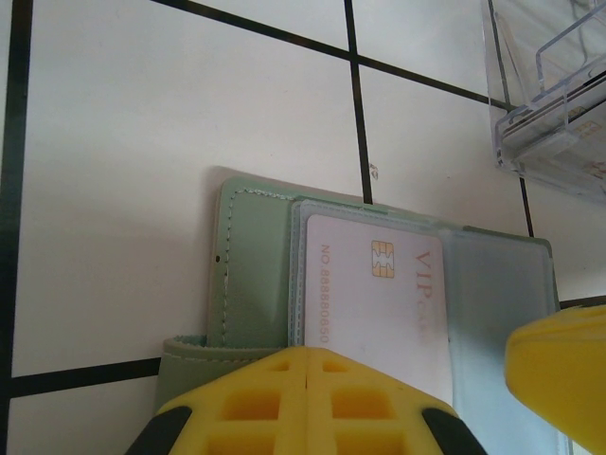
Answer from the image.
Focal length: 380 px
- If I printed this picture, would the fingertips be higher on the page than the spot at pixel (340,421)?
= Yes.
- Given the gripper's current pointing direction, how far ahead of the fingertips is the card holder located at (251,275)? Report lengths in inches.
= 0.7
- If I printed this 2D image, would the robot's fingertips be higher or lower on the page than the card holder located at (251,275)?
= Lower.
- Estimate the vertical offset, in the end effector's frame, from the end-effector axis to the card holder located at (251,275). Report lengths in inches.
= up 0.6
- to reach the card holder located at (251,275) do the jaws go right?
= No.
